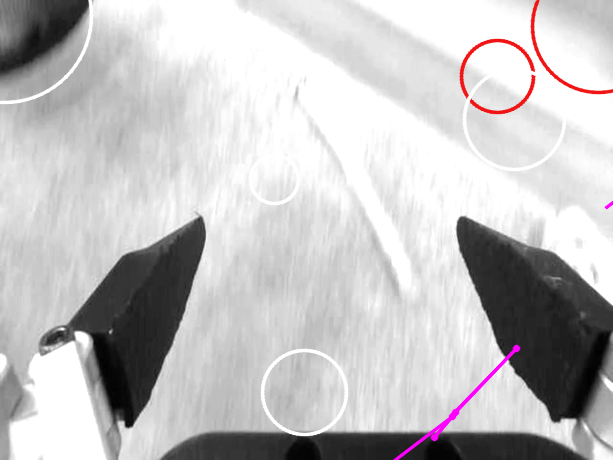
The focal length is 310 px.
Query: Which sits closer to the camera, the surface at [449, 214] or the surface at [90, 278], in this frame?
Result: From the camera's viewpoint, the closer of the surface at [449, 214] and the surface at [90, 278] is the surface at [90, 278].
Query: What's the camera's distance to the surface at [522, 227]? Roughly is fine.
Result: The range from the camera to the surface at [522, 227] is 45 cm.
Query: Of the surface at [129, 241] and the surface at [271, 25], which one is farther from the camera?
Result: Ranking the surface at [271, 25] and the surface at [129, 241] by depth, the farther comes out as the surface at [271, 25].
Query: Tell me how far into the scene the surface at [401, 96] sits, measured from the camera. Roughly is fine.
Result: The depth of the surface at [401, 96] is 48 cm.
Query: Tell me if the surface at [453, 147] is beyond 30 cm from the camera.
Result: yes
